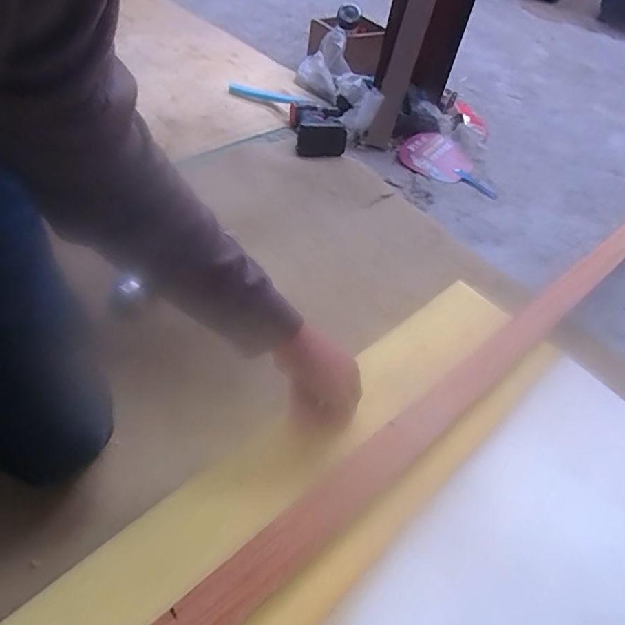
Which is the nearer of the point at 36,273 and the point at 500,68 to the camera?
the point at 36,273

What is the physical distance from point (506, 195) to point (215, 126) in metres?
0.735

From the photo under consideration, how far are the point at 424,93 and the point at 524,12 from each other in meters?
1.557

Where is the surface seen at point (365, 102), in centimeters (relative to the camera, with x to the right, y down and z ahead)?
(13.6, -53.4, 121.2)

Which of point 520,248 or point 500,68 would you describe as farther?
point 500,68

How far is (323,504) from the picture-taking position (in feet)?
1.903

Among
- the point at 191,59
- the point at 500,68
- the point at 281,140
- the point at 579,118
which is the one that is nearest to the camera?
the point at 281,140

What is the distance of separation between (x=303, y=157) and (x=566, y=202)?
26.08 inches

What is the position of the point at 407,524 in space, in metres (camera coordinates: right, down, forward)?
(0.115, 0.255, 0.586)

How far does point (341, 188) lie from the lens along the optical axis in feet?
3.508

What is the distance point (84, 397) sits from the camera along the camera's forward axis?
0.585 meters

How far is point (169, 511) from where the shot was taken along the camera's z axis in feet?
1.818

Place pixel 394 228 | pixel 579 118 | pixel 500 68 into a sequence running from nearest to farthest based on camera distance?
pixel 394 228, pixel 579 118, pixel 500 68

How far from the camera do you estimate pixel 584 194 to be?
122.0 cm

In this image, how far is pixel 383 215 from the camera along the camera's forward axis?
1.038 metres

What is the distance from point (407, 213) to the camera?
1054 mm

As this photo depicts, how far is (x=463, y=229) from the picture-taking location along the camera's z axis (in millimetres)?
1057

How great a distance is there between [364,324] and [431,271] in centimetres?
19.1

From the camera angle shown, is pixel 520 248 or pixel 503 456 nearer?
pixel 503 456

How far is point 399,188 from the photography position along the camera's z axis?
3.685 ft

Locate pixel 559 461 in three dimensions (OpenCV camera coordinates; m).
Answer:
(0.322, 0.193, 0.630)

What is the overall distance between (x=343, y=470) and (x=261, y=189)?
0.645m

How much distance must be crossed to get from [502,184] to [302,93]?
1.951ft
